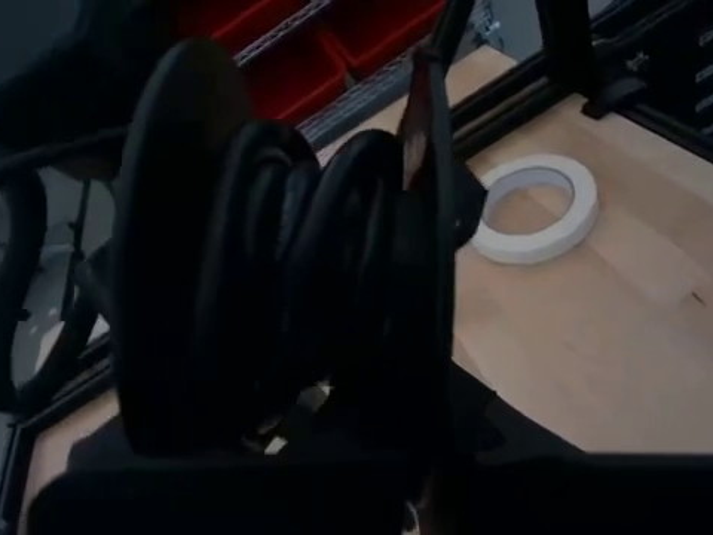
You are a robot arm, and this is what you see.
line length the spot at 629,412 to the coil located at 287,253 (metres): 0.29
the coil located at 287,253 camera depth (metres): 0.09
depth of the spot at 554,391 (metres): 0.32
range the spot at 585,217 to the spot at 554,391 (metres): 0.14
